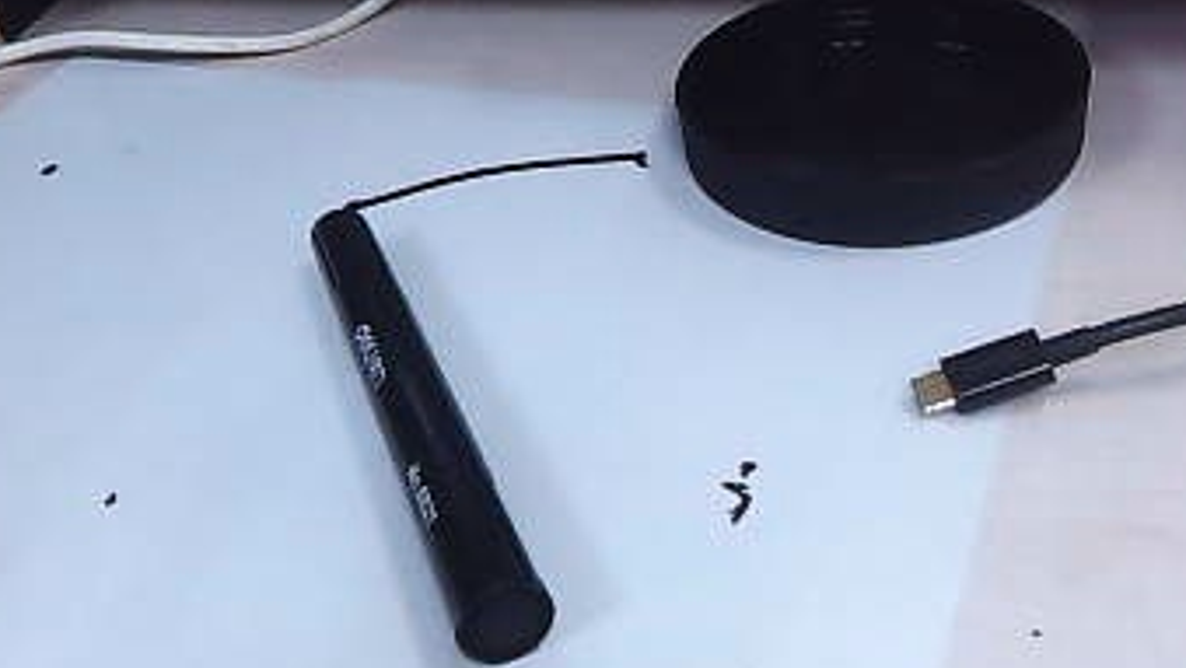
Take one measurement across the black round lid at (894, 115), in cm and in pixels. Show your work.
Physical size: about 9.4 cm
Edge pixels: (680, 115), (1082, 115)
Apparent size = 1082 - 680 = 402 px
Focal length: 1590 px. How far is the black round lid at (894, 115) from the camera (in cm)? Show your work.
Depth = focal length * physical size / apparent size = 1590 * 9.4 / 402 = 37.2 cm
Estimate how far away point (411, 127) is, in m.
0.442
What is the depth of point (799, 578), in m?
0.287
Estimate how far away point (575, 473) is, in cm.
31.8
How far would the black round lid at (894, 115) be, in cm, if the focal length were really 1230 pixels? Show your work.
Depth = focal length * physical size / apparent size = 1230 * 9.4 / 402 = 28.8 cm
